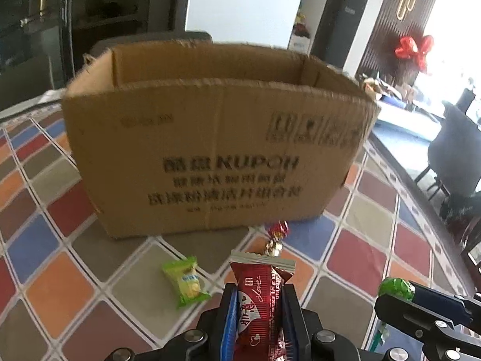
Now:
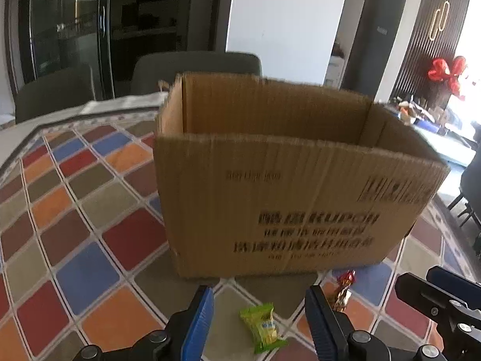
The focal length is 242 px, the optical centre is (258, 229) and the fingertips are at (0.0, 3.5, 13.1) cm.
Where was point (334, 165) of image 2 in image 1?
[227, 102]
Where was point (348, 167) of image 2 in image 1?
[244, 104]
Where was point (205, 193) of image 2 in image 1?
[108, 143]
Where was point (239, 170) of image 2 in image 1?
[132, 117]
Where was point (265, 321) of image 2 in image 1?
[186, 274]
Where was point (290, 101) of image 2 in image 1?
[217, 61]
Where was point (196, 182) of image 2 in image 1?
[98, 133]
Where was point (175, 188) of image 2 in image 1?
[82, 144]
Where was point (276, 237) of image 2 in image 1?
[187, 186]
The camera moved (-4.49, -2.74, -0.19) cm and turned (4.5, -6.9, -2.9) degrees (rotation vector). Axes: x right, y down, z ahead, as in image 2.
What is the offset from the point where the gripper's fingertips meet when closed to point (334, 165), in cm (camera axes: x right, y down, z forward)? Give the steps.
Same point in image 1: (227, 102)
Lens distortion: too large to triangulate
Depth by eye ≈ 13.7 cm
Right of the camera ≈ 4.6 cm
Down from the camera ≈ -3.9 cm
Offset = (right, down, depth) - fingertips = (4.6, -3.9, 13.7) - (0.0, 3.5, 13.1) = (4.6, -7.4, 0.6) cm
Between the fingers? no
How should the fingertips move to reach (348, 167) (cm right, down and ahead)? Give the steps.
Same point in image 1: (244, 104)
Lens distortion: too large to triangulate
Depth by eye ≈ 13.9 cm
Right of the camera ≈ 5.6 cm
Down from the camera ≈ -3.9 cm
Offset = (right, down, depth) - fingertips = (5.6, -3.9, 13.9) - (0.0, 3.5, 13.1) = (5.6, -7.4, 0.8) cm
Between the fingers? no
